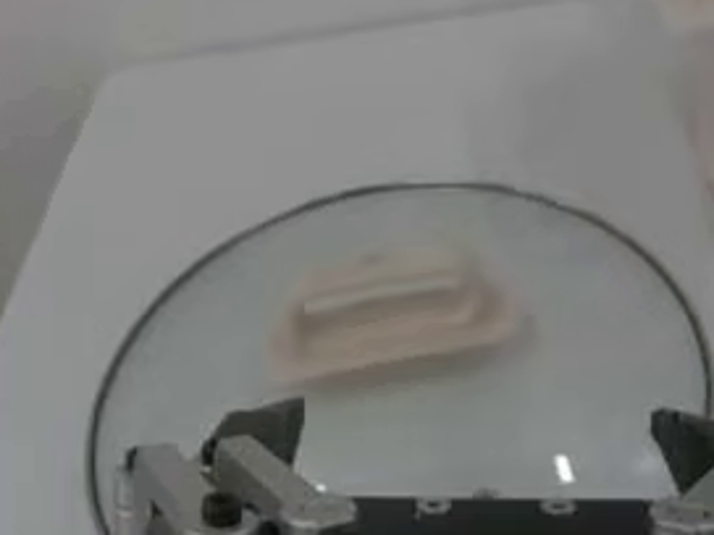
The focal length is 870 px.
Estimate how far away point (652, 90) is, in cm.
56.7
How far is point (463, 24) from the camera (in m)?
0.67
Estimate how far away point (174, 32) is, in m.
0.66
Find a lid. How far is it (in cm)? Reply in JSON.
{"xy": [479, 334], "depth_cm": 37.2}
